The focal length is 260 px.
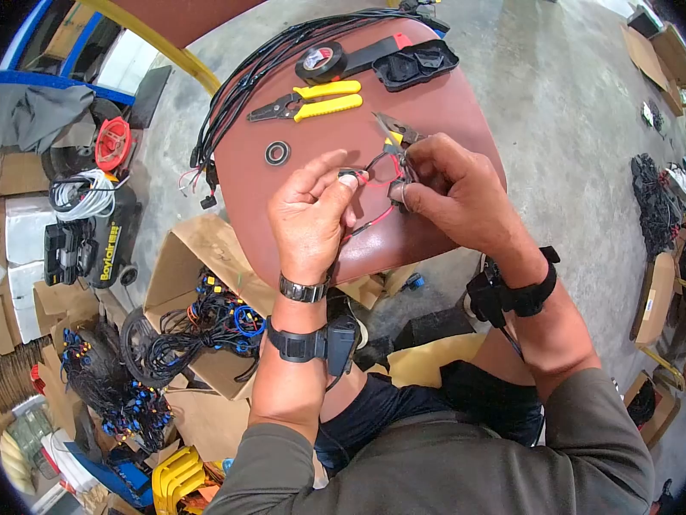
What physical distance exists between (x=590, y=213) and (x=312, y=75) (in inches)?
38.41

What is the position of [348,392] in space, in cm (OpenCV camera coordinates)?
(0.9, 21.7, 38.4)

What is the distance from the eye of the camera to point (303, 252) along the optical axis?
0.241 m

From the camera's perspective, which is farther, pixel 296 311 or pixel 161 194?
pixel 161 194

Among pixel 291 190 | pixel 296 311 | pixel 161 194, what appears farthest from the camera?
pixel 161 194

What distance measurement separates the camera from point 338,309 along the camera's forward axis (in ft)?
2.502

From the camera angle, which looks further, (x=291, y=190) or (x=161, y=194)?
(x=161, y=194)

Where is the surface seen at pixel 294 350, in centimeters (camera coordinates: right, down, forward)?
(-5.4, 10.2, 27.3)

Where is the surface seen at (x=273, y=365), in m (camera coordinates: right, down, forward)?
(-0.082, 0.126, 0.285)

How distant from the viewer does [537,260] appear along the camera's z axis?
0.206 m

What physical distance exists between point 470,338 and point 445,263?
0.976 feet

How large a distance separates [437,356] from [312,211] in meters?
0.431

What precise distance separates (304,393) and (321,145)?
12.20 inches

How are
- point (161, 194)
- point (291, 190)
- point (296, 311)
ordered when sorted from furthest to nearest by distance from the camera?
point (161, 194), point (296, 311), point (291, 190)

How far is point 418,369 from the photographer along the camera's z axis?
0.507 m

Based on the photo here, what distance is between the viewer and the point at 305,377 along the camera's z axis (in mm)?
289

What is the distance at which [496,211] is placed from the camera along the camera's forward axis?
19.6 cm

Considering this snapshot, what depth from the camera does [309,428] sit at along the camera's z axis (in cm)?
29.7

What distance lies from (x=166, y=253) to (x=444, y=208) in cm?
69.8

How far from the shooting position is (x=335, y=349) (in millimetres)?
281

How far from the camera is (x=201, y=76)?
33.7cm

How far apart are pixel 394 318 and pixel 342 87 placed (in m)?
0.671
